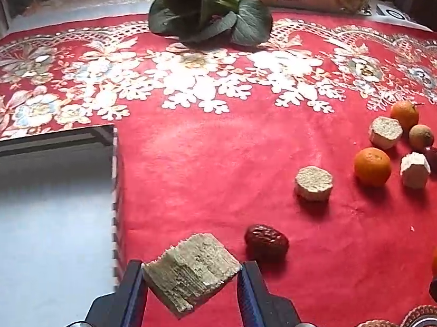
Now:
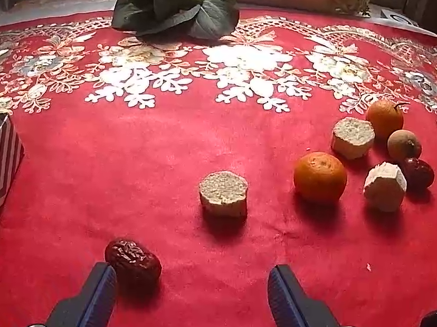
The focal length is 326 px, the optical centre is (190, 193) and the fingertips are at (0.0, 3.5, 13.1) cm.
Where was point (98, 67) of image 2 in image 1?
[160, 73]
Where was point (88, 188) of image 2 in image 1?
[201, 188]
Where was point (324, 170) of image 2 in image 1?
[378, 161]
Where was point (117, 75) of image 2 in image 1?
[182, 82]
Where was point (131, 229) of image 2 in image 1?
[251, 218]
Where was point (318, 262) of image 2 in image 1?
[381, 228]
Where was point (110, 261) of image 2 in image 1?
[251, 244]
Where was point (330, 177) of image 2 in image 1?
[383, 166]
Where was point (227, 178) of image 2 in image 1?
[314, 171]
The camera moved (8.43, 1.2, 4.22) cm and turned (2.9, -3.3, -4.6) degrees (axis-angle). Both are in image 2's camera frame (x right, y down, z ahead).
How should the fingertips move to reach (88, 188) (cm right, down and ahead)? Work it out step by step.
Same point in image 1: (201, 188)
Lens distortion: small
Without the rotation = (201, 188) rotated by (-2.9, 3.3, 4.6) degrees = (220, 206)
Shift in x = 220 - 88 = 132 px
Pixels from centre = 220 - 190 = 30 px
Depth = (focal length * move right - pixels from centre * move ahead) / shift = (326 * 8.43 - 30 * 4.22) / 132 = (2748.18 - 126.6) / 132 = 2621.58 / 132 = 19.9 cm
Right of the camera ≈ -6.5 cm
Down from the camera ≈ -0.3 cm
Offset = (right, down, depth) - fingertips = (-6.5, -0.3, 19.9) - (0.0, 3.5, 13.1) = (-6.5, -3.8, 6.8) cm
Would closing now pinch that exact spot? no
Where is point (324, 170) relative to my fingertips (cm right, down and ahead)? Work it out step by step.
Same point in image 1: (378, 161)
Lens distortion: too large to triangulate
Depth by eye ≈ 17.2 cm
Right of the camera ≈ 7.5 cm
Down from the camera ≈ -1.3 cm
Offset = (right, down, depth) - fingertips = (7.5, -1.3, 17.2) - (0.0, 3.5, 13.1) = (7.5, -4.8, 4.1) cm
Would closing now pinch that exact spot? no
